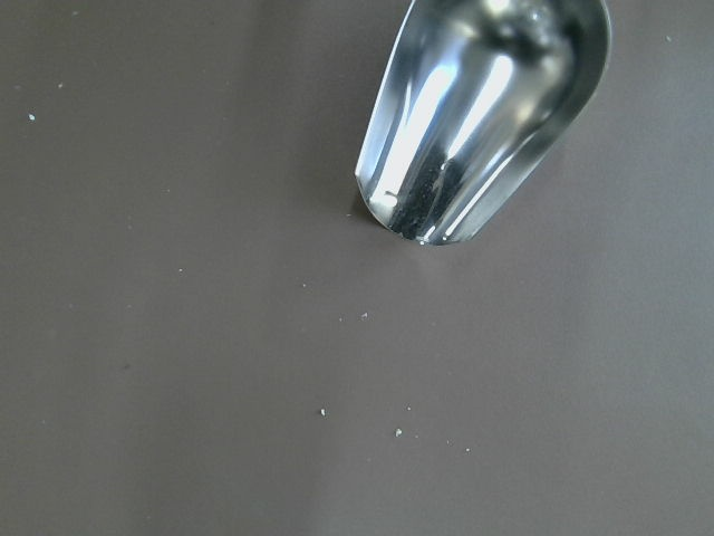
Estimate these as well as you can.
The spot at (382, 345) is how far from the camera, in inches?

Approx. 10.8 inches.

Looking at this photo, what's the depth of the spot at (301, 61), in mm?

Approx. 286 millimeters.

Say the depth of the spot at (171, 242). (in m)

Approx. 0.279 meters.

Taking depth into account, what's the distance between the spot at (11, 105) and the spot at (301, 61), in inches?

Approx. 6.4 inches.

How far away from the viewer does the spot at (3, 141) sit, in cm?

Approx. 28.3 centimeters.

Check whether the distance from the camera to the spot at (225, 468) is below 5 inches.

No.

